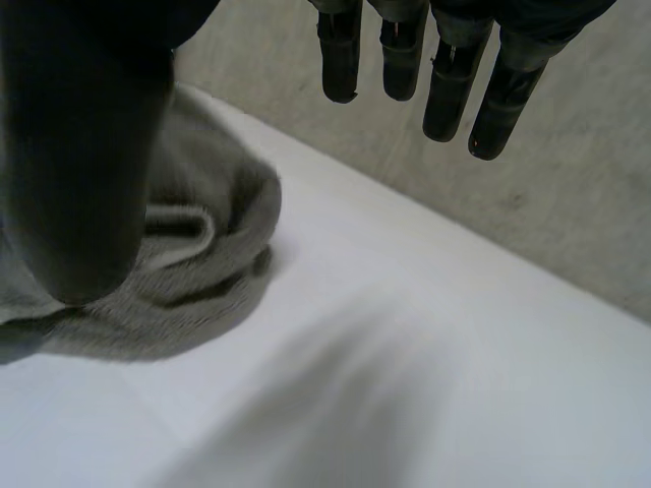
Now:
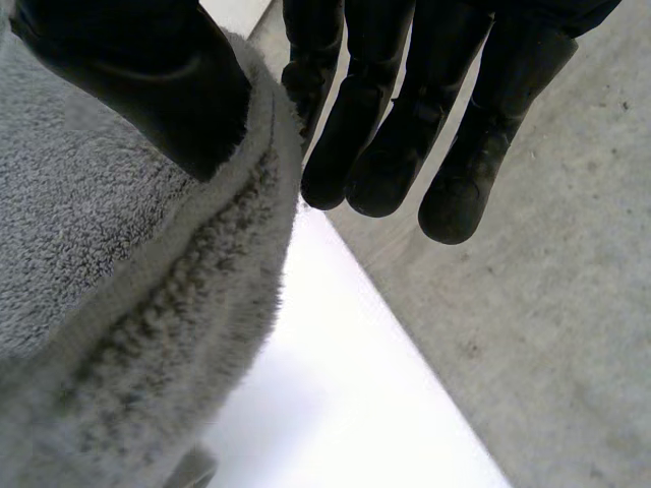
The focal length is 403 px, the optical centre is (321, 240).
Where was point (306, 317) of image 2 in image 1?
[352, 230]
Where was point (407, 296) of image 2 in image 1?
[432, 185]
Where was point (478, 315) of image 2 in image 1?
[507, 165]
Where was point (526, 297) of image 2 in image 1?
[544, 124]
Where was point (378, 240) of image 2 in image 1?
[382, 149]
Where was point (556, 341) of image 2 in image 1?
[591, 148]
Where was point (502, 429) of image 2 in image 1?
[578, 257]
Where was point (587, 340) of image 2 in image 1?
[619, 130]
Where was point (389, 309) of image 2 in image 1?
[421, 205]
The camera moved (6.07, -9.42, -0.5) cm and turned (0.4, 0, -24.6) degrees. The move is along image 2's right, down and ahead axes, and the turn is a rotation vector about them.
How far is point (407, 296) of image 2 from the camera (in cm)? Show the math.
Match in image 1: (432, 185)
Lens distortion: small
Corrected for the turn = (432, 185) rotated by (-0.4, 0, 24.6) degrees = (444, 239)
Disparity in y = 239 - 296 = -57 px
Pixels from centre = 239 - 240 = -1 px
Depth = (focal length × move down - pixels from centre × move ahead) / disparity = (403 × (-9.42) - (-1) × (-0.5)) / (-57) = (-3796.26 - 0.5) / (-57) = -3796.76 / (-57) = 66.6 cm
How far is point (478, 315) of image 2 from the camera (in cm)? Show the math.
Match in image 1: (507, 165)
Lens distortion: small
Corrected for the turn = (507, 165) rotated by (-0.4, 0, 24.6) degrees = (521, 252)
Disparity in y = 252 - 315 = -63 px
Pixels from centre = 252 - 240 = 12 px
Depth = (focal length × move down - pixels from centre × move ahead) / disparity = (403 × (-9.42) - 12 × (-0.5)) / (-63) = (-3796.26 - (-6)) / (-63) = -3790.26 / (-63) = 60.2 cm
